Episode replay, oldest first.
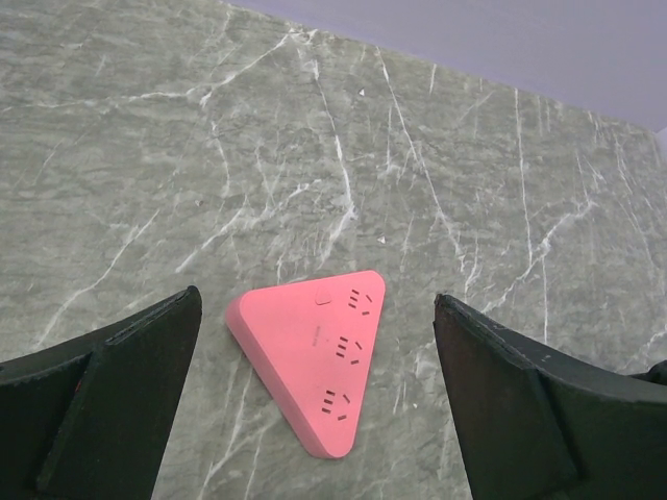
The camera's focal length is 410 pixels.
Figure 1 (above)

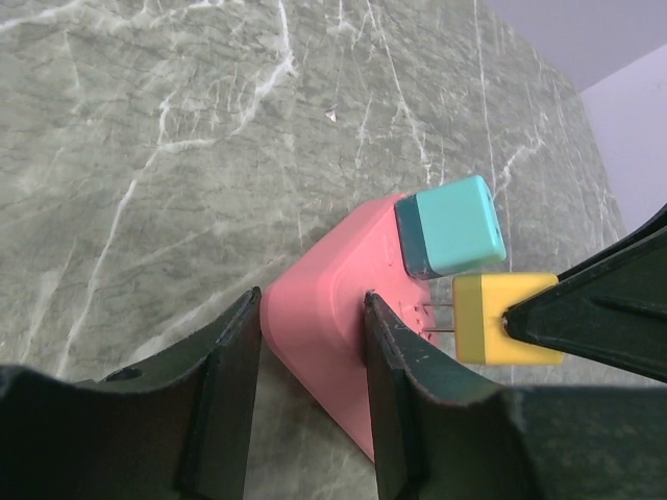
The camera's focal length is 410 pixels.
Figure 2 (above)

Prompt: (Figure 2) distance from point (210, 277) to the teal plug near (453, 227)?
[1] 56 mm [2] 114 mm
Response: [2]

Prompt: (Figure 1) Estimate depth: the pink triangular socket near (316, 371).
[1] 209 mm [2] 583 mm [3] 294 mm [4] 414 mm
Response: [3]

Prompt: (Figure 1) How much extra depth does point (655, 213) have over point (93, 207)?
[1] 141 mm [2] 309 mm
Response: [2]

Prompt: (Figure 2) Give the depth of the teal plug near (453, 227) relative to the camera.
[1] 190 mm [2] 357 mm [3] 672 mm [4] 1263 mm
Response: [1]

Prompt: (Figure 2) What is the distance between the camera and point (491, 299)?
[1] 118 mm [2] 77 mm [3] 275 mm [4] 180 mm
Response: [4]

